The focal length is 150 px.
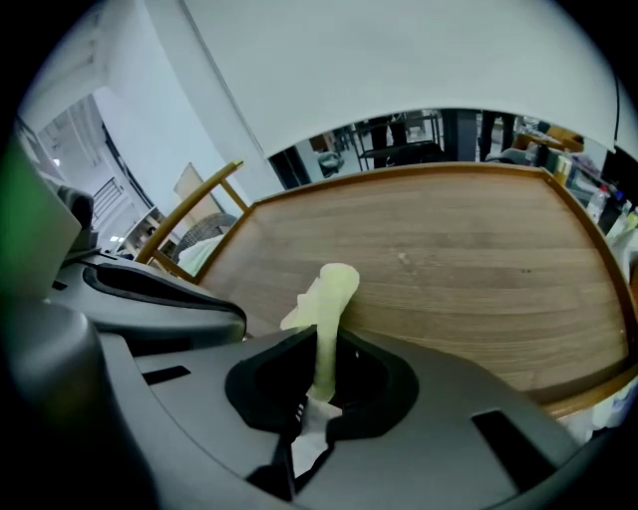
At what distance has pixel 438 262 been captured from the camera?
0.111 m

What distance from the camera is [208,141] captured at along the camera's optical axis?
461mm

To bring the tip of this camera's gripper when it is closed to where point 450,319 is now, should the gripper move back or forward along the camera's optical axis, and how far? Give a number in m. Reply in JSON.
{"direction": "back", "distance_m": 0.024}

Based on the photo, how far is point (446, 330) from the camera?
0.080 m

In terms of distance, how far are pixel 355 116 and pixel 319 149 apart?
10.492 ft

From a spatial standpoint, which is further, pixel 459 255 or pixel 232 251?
pixel 232 251

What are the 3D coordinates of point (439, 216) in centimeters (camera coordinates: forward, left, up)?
(13.7, -12.1, 3.9)

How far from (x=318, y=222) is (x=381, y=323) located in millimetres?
159

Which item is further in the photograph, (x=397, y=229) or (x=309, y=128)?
(x=309, y=128)

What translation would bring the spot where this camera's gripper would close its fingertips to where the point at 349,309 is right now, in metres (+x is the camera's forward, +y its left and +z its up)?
(0.015, -0.027, 0.005)

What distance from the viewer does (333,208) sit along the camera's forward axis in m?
0.225

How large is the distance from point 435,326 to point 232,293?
0.246 meters

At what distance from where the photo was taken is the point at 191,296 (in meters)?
0.064

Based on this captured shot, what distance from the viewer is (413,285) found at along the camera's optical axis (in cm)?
11.0

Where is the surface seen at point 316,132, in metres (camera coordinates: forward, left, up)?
(0.507, 0.038, 0.478)

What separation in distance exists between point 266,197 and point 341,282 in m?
0.345

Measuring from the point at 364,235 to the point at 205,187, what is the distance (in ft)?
1.208

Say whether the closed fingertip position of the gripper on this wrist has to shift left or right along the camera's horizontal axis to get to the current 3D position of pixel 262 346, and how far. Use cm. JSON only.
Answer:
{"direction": "left", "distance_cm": 2.7}

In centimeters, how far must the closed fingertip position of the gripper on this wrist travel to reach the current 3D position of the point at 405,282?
7.8

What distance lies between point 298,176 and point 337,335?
3.330ft

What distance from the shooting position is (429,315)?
0.301 ft

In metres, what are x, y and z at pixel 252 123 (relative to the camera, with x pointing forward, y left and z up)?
(0.543, 0.348, 0.618)

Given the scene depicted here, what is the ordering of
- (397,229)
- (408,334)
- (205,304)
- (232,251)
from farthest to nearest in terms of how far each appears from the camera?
(232,251)
(397,229)
(408,334)
(205,304)

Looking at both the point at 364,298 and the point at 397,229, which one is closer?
the point at 364,298

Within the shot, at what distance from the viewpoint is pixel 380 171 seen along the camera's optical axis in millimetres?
217

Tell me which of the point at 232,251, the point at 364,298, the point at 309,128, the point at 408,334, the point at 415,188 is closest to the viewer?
the point at 408,334

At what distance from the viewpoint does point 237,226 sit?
0.348 metres
